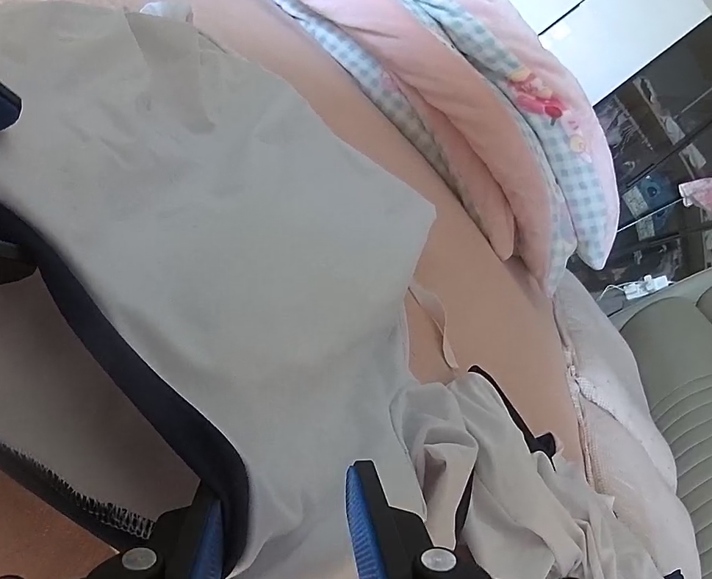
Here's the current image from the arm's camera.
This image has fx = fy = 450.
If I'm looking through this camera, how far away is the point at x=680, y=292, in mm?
It's 1283 millimetres away.

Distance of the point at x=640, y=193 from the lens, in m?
The point at x=640, y=193 sits about 1.81 metres away.

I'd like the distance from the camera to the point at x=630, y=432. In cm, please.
68 centimetres, roughly.

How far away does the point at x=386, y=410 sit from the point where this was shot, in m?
The camera is 0.20 metres from the point at x=386, y=410.

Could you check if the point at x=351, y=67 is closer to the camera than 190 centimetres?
Yes.

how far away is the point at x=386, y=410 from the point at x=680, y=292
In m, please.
My estimate is 1.56 metres.

